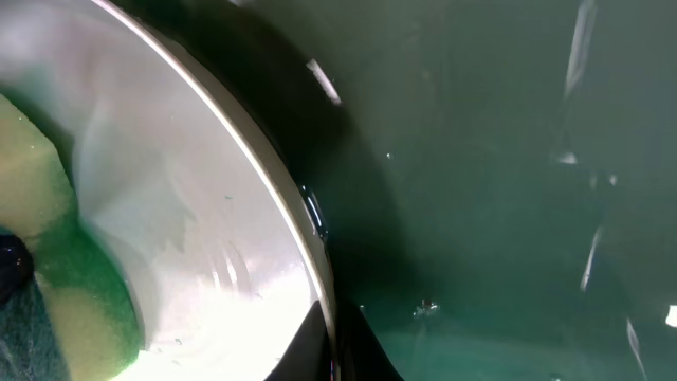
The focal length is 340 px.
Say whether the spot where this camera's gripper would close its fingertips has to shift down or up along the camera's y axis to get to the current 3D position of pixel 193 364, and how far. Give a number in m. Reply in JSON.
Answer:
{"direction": "down", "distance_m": 0.031}

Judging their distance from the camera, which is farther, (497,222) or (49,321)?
(49,321)

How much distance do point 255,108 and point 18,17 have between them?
0.08m

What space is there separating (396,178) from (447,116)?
18 mm

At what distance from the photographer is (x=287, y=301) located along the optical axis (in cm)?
10.1

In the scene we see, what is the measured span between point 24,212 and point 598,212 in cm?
16.3

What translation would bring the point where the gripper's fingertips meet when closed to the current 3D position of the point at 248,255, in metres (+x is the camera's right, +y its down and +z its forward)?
(-0.025, -0.015, 0.006)

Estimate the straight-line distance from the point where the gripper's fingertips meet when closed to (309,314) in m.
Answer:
0.02

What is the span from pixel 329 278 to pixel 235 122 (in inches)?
1.85

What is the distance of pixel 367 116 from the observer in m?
0.08

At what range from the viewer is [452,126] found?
0.07 metres

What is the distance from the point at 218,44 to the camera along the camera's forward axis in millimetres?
84

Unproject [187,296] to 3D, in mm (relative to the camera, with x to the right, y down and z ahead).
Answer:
(-50, 37, 117)

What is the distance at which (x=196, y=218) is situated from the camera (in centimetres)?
10.3

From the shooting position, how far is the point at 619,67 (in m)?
0.06

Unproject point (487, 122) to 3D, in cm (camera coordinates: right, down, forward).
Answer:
(3.1, -1.4, 6.9)

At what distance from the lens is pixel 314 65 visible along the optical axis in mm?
78

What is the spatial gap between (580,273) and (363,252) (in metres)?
0.05

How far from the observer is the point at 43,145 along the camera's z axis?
0.12 m

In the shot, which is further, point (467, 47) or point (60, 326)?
point (60, 326)

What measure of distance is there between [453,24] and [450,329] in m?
0.07

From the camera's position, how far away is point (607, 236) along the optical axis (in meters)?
0.07

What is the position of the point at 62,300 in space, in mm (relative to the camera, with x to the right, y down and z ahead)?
(-94, 38, 117)

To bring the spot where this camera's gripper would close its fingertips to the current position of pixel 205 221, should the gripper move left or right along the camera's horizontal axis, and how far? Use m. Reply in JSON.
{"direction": "left", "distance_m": 0.038}

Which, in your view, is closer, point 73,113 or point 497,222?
point 497,222
